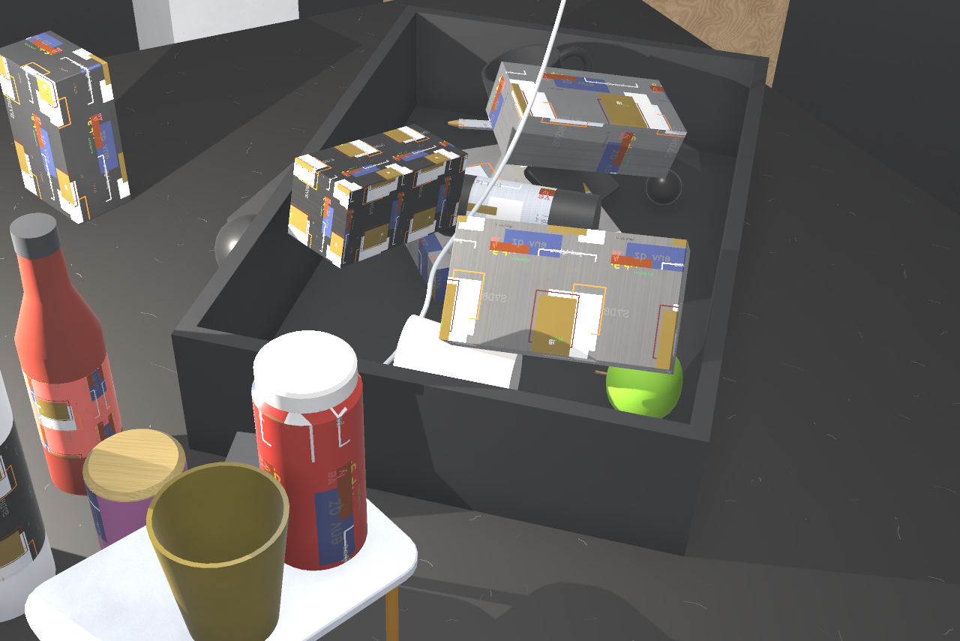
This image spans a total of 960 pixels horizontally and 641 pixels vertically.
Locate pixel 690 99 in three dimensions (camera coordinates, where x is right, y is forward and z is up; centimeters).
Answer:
(22.9, 133.1, 24.1)

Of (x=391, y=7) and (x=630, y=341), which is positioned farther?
(x=391, y=7)

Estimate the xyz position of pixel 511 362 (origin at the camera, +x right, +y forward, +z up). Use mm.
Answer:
(25, 974, -34)

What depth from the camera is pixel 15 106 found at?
3.908 ft

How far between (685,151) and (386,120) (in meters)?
0.335

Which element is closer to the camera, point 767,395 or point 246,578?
point 246,578

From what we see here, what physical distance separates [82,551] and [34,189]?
1.618 feet

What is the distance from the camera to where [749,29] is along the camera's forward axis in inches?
88.56

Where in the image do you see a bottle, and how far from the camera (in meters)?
(61, 355), 0.855 meters

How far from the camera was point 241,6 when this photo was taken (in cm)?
243.6

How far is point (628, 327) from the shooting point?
909mm

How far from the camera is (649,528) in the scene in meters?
0.906

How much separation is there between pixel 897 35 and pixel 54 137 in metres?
2.457

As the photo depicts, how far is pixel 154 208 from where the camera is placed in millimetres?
1247

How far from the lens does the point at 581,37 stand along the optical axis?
4.326 ft

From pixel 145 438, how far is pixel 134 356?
10.44 inches

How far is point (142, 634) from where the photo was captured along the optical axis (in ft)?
2.368

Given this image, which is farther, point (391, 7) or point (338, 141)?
point (391, 7)
